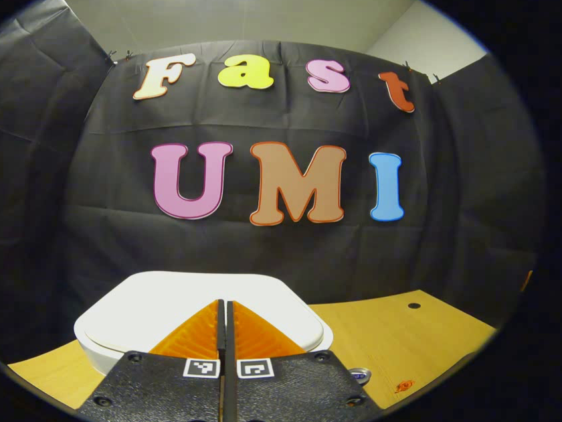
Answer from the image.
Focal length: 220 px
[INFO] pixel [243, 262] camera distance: 685 mm.
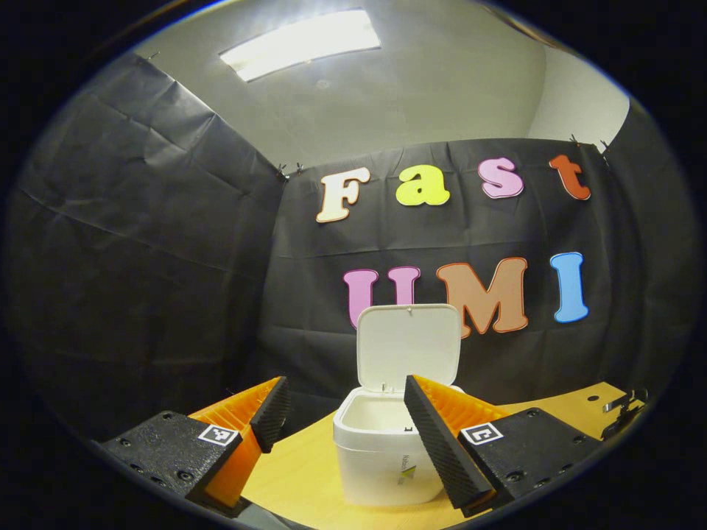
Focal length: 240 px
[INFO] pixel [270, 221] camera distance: 1092 mm.
